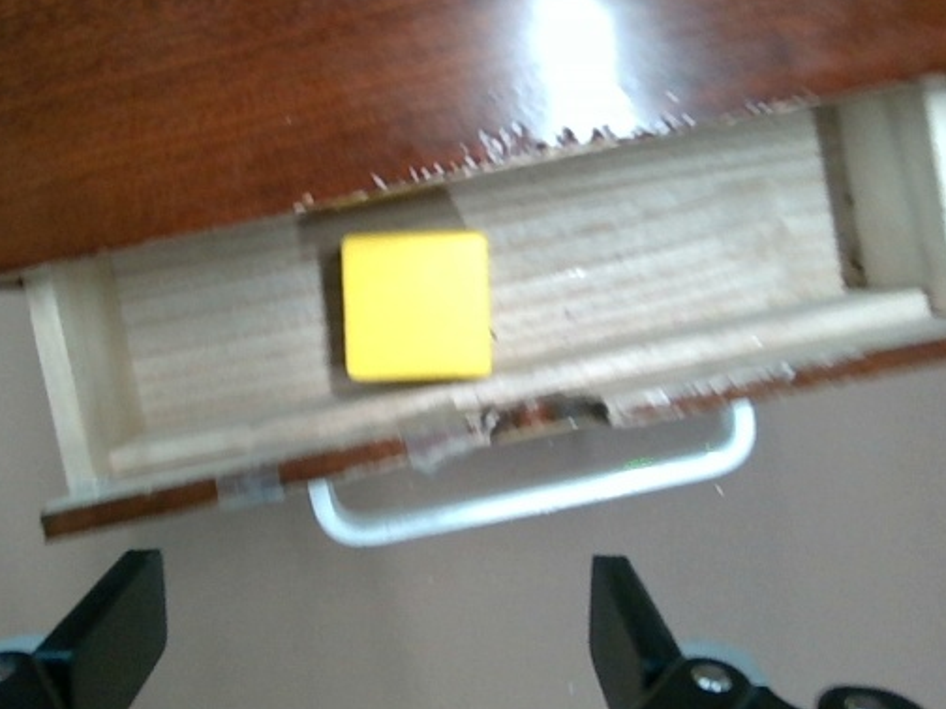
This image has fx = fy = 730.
The lateral offset of the yellow block from the gripper fingertips is 6 mm to the right.
In the left-right direction, the handle is displaced from the claw by 17 mm to the left.
From the hand camera's perspective, the yellow block is offset from the gripper centerline by 57 mm up.
